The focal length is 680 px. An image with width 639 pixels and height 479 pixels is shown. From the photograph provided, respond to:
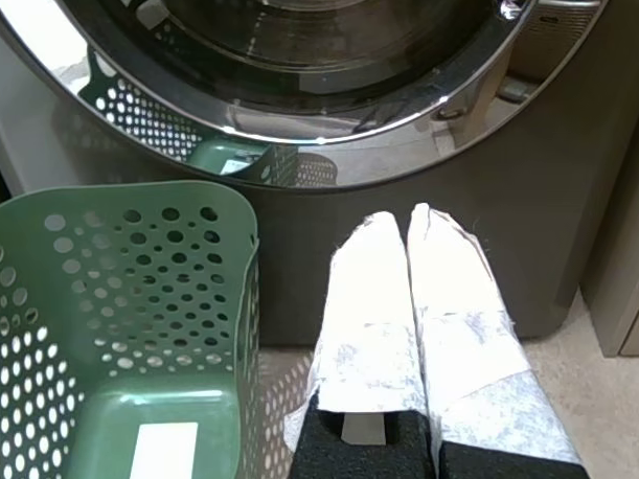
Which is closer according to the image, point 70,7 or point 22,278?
point 70,7

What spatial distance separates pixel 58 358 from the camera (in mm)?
773

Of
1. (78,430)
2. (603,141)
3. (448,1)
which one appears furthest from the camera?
(78,430)

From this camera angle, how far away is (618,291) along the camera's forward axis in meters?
0.827

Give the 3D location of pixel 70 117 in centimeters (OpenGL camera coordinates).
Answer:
(-23.8, 11.7, -66.6)

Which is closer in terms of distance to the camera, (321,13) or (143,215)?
(321,13)

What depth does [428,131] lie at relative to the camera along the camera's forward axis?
62.5 centimetres

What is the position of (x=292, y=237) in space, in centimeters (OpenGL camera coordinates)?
(-3.0, 0.3, -76.8)

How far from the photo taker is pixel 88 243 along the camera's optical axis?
0.719 m

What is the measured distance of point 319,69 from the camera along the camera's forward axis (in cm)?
60.8

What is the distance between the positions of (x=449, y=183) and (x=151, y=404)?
455 millimetres

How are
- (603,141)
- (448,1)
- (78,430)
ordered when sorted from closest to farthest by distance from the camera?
(448,1) → (603,141) → (78,430)

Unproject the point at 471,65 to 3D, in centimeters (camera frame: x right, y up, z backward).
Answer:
(13.2, 15.2, -58.9)

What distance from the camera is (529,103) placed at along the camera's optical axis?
2.061ft

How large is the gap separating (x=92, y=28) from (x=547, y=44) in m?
0.383

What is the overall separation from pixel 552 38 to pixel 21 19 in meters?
0.448

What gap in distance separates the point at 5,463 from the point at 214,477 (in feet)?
0.725

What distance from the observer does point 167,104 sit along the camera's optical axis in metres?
0.620

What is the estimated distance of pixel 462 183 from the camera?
0.699 m

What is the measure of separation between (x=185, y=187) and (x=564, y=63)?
373mm

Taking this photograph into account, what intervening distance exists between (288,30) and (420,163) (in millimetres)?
175

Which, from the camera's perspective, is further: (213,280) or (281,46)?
(213,280)

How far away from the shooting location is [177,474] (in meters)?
0.776
